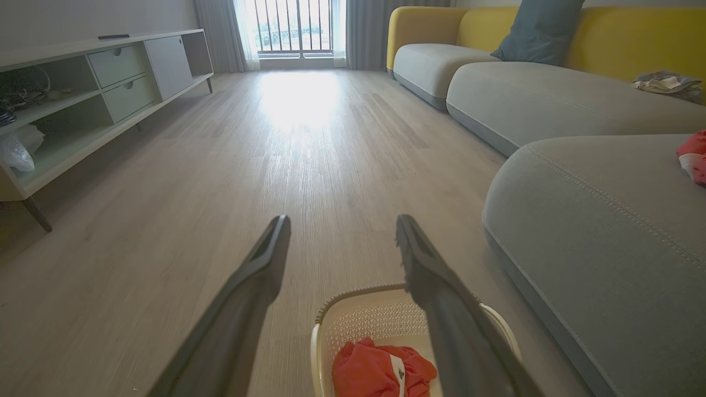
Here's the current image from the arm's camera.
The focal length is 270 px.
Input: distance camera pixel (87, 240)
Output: 31.9 inches
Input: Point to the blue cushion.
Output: (538, 30)
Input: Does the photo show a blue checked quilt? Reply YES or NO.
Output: NO
